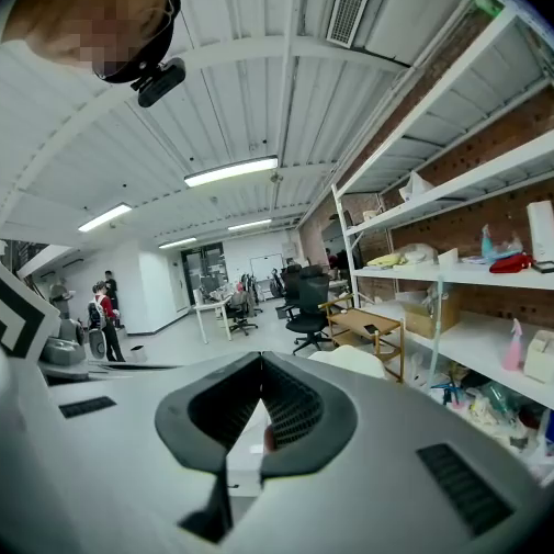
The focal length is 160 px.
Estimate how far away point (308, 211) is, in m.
4.173
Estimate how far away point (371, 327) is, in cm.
101.5
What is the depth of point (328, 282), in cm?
216.7
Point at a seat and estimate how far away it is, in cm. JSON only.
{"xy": [309, 323], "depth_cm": 199.5}
